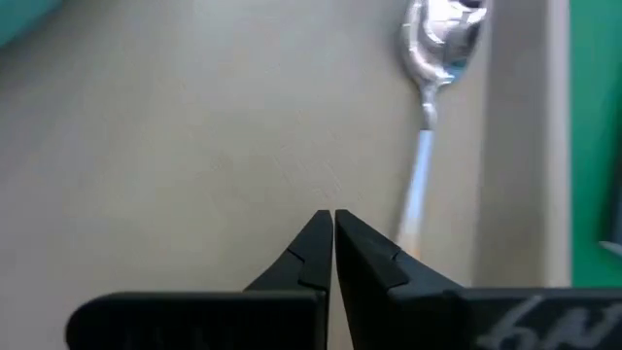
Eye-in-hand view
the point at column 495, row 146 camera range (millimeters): 136
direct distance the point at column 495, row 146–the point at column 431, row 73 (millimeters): 42
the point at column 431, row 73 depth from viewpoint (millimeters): 135
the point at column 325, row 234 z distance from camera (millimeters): 84
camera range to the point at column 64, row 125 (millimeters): 116
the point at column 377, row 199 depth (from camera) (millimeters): 127
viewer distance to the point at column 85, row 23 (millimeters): 124
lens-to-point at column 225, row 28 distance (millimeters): 133
